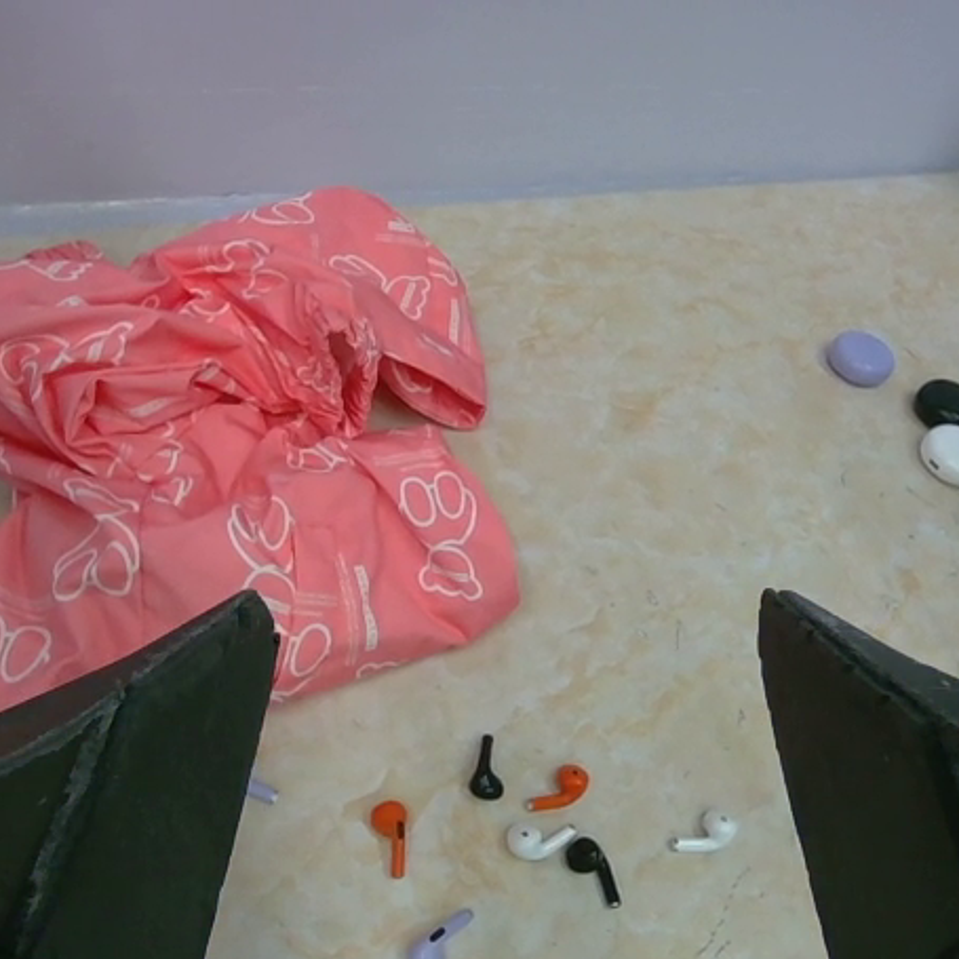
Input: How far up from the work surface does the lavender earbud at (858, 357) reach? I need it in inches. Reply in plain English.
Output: I'd say 0.8 inches.
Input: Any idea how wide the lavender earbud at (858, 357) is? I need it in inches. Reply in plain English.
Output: Close to 1.9 inches.
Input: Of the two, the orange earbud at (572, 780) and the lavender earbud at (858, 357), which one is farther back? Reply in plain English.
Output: I think the lavender earbud.
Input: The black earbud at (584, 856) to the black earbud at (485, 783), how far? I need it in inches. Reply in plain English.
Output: Roughly 2.2 inches in a straight line.
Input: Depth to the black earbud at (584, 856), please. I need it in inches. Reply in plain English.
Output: I'd say 14.7 inches.
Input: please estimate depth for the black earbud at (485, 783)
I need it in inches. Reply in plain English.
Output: About 15.2 inches.
